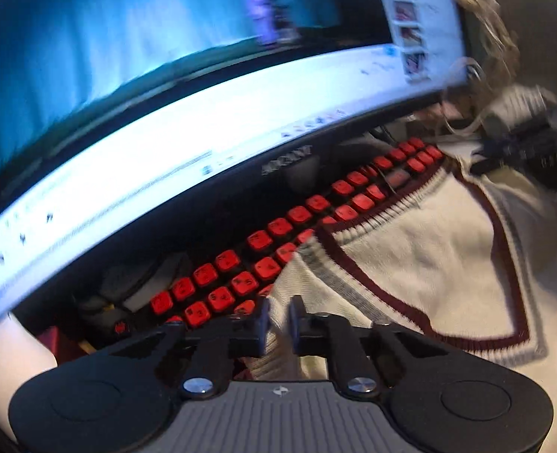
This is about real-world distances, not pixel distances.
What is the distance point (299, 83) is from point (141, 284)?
19.4 cm

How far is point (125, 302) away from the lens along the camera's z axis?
192 millimetres

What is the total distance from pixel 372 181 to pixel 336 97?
81 millimetres

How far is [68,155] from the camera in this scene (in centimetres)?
12.7

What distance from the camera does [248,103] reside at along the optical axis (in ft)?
0.561

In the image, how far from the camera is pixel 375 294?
15.9 cm

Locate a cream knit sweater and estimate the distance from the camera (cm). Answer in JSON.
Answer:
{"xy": [423, 262], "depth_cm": 17.0}

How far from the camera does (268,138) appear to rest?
0.618 ft

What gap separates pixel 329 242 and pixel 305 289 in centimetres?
3.5

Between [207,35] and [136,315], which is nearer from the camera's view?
[207,35]

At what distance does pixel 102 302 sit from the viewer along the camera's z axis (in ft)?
0.631

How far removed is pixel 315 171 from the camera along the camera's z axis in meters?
0.268

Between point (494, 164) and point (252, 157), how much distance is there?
230 mm

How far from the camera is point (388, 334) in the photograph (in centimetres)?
8.5

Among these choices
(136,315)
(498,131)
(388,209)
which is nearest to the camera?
(136,315)

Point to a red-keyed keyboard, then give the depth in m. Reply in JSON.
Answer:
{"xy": [281, 236], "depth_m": 0.209}

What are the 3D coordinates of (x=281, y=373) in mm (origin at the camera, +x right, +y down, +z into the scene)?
(1, 78, 135)

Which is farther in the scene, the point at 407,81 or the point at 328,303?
the point at 407,81

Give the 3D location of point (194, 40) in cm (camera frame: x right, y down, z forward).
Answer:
(-5.1, -11.4, 13.7)
